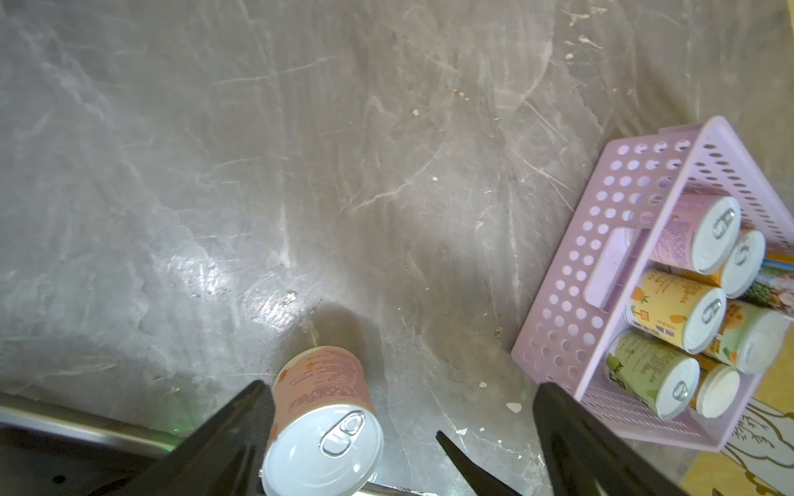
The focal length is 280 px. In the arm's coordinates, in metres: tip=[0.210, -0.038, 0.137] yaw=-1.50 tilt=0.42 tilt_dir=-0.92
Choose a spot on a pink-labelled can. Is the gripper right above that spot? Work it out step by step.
Pink-labelled can: pixel (699, 236)
Spot straight below the gripper: (339, 268)
Gap right in the image ≈ 0.341 m
Gap up in the image ≈ 0.009 m
Image right, in the arm's axes = (cos(yaw), sin(yaw)) = (cos(-1.50), sin(-1.50)) = (0.071, -0.997)
Image up, in the arm's axes = (-sin(yaw), cos(yaw)) = (0.997, 0.071)
Move = gap right × image right + gap up × image up = 0.341 × (0.071, -0.997) + 0.009 × (0.997, 0.071) = (0.033, -0.339) m
New position = tip + move = (0.210, -0.038) + (0.033, -0.339) = (0.243, -0.377) m
Length of the move = √(0.033² + (-0.339)²) = 0.341 m
Lined up (within 0.02 m)? 0.341 ≥ 0.02, so no
